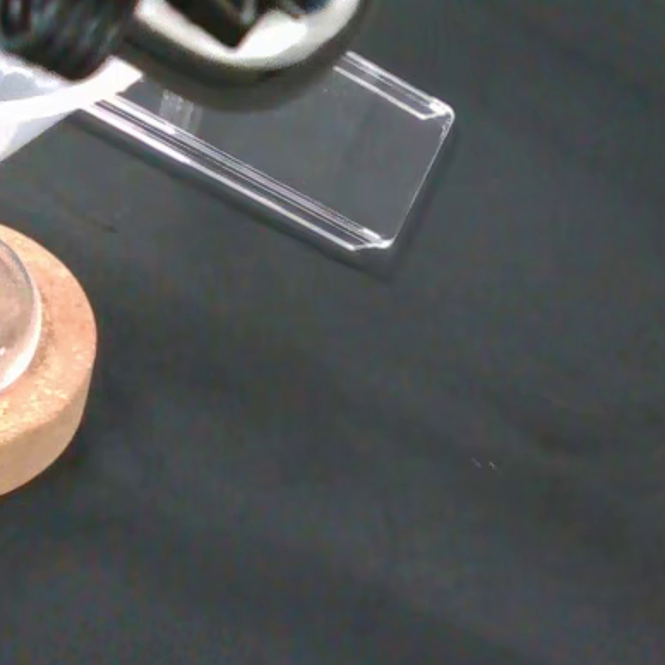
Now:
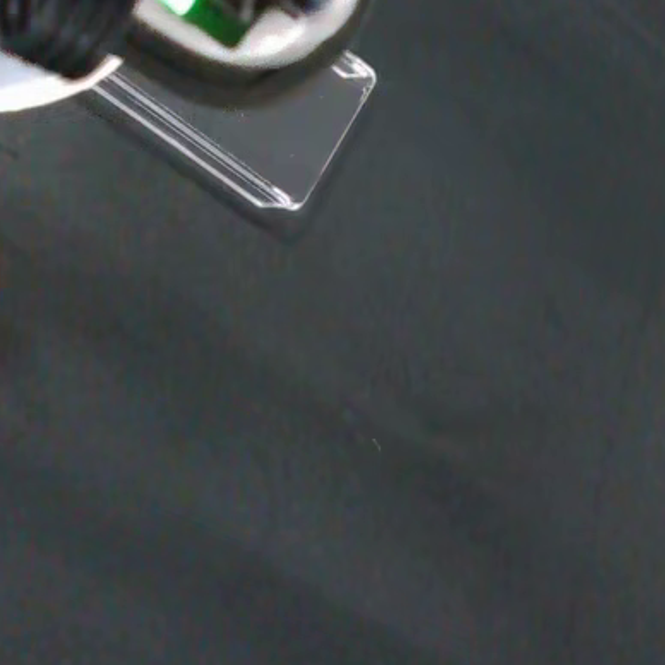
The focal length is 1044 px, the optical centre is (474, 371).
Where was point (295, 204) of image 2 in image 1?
[385, 242]
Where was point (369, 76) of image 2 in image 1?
[447, 113]
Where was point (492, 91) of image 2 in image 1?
[572, 114]
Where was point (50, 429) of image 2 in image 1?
[166, 482]
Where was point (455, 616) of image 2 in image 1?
[598, 638]
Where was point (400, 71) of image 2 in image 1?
[478, 107]
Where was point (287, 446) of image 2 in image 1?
[402, 478]
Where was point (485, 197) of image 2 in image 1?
[578, 216]
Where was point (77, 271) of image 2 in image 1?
[179, 329]
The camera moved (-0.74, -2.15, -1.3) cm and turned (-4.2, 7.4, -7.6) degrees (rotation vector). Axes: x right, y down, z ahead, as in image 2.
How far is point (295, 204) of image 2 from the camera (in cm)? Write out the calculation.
Match in image 1: (385, 242)
Lens distortion: small
With the camera's turn undone = (385, 242) rotated by (4.2, -7.4, 7.6) degrees = (269, 140)
Disparity in y = 140 - 204 = -64 px
Pixels from centre = 140 - 371 = -231 px
Depth = (focal length × move down - pixels from centre × move ahead) / disparity = (1044 × (-2.15) - (-231) × (-1.3)) / (-64) = (-2244.6 - 300.3) / (-64) = -2544.9 / (-64) = 39.8 cm
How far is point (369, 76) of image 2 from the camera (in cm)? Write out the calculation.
Match in image 1: (447, 113)
Lens distortion: small
With the camera's turn undone = (447, 113) rotated by (4.2, -7.4, 7.6) degrees = (350, 17)
Disparity in y = 17 - 76 = -59 px
Pixels from centre = 17 - 371 = -354 px
Depth = (focal length × move down - pixels from centre × move ahead) / disparity = (1044 × (-2.15) - (-354) × (-1.3)) / (-59) = (-2244.6 - 460.2) / (-59) = -2704.8 / (-59) = 45.8 cm
